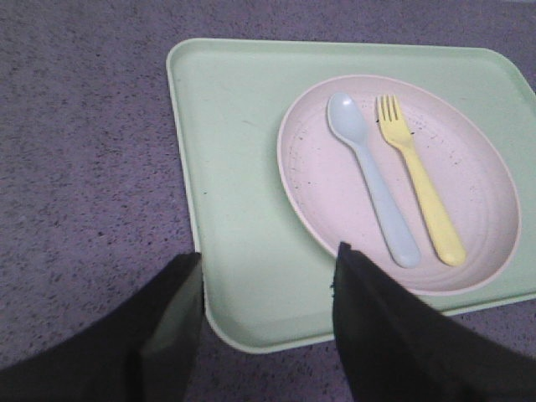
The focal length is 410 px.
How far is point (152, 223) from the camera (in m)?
0.28
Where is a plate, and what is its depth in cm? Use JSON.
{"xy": [327, 192], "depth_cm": 32.3}
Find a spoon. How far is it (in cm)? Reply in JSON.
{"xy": [347, 123], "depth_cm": 35.4}
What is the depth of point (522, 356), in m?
0.07
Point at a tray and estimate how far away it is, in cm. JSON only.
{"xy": [266, 272], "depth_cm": 27.9}
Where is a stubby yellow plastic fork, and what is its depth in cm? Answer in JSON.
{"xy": [449, 249], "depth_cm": 31.0}
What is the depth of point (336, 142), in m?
0.35
